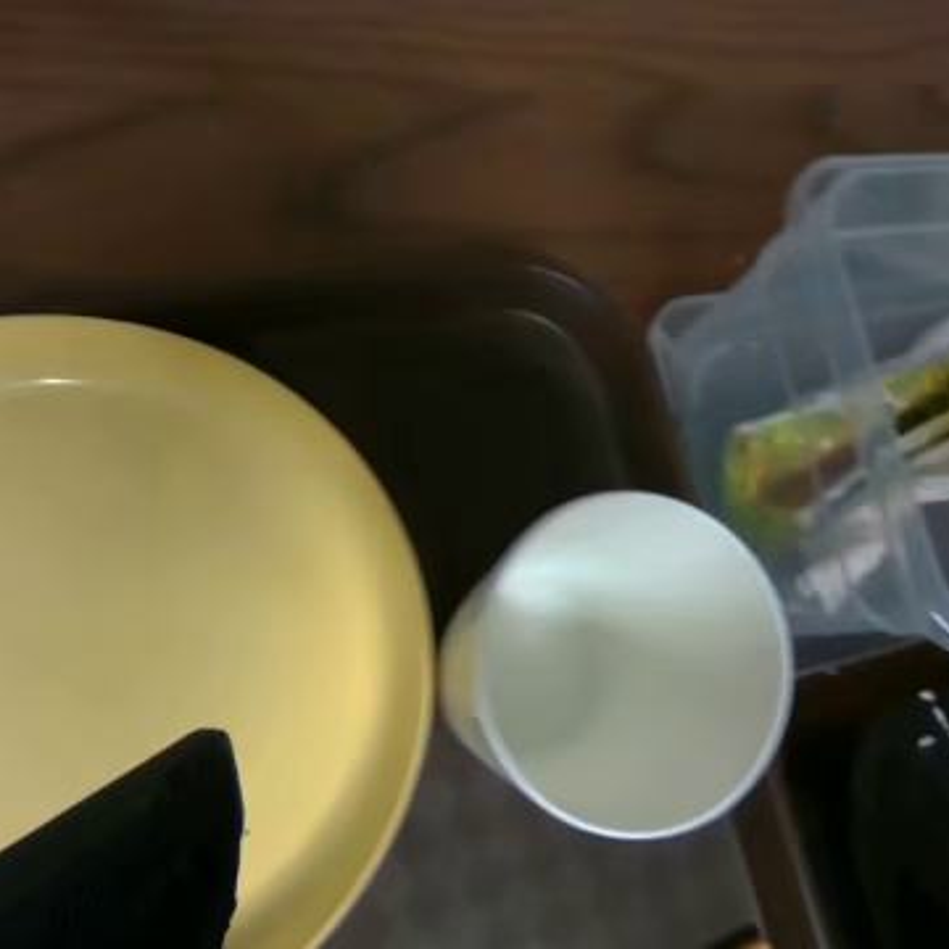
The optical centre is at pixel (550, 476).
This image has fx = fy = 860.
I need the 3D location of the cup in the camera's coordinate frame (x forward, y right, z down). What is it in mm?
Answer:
(263, -1, 62)
